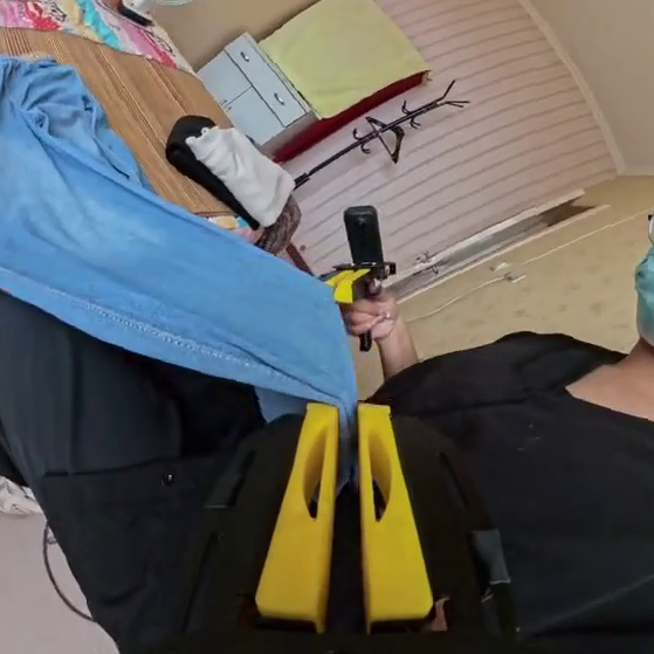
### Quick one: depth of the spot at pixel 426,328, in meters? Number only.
1.775

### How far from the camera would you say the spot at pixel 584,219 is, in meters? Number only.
1.883

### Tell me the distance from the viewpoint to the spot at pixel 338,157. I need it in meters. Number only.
2.992

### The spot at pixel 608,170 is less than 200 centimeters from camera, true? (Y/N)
N

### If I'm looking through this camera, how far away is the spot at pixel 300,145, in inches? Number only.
117.4

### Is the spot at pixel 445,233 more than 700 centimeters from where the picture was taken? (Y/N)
N

